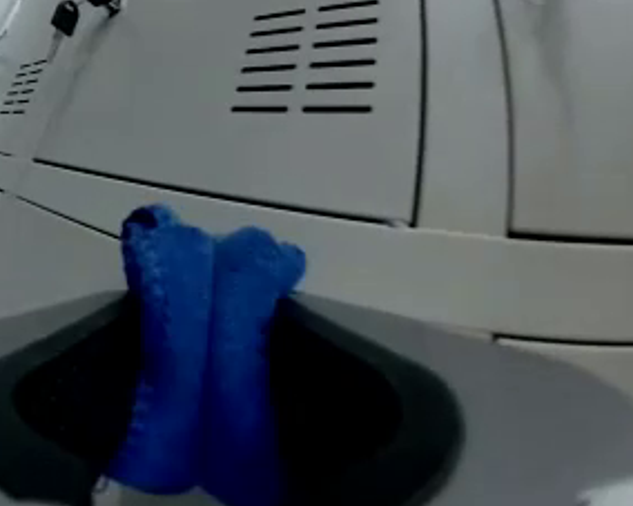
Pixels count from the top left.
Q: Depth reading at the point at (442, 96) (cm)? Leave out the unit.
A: 11.9
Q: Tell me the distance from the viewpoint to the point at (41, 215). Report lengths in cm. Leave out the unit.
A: 17.4
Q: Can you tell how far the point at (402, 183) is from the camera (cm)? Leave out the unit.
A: 12.2
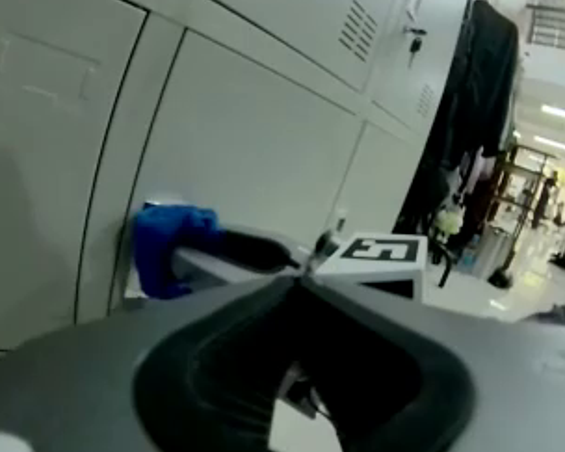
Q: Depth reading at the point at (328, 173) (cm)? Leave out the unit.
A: 37.7
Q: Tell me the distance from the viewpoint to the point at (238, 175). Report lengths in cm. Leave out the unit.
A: 28.0
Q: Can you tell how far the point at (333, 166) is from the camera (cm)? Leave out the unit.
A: 37.9
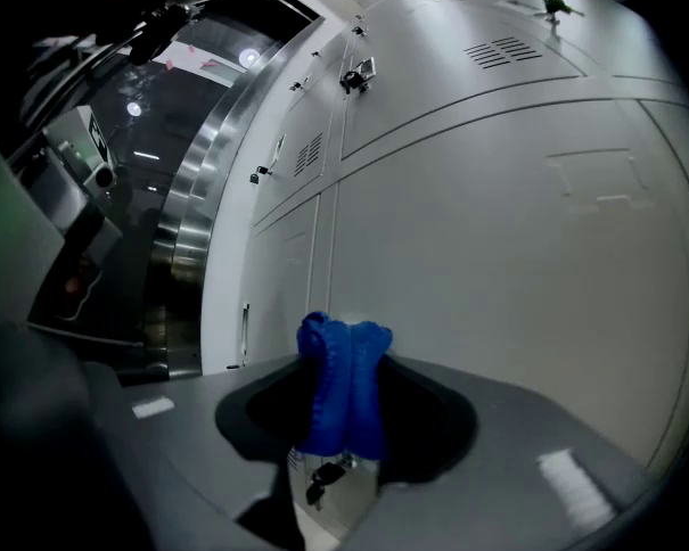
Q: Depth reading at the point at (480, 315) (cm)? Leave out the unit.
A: 7.6
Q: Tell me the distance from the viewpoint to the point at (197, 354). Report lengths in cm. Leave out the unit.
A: 29.5
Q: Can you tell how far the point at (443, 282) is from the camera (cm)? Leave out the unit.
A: 9.2
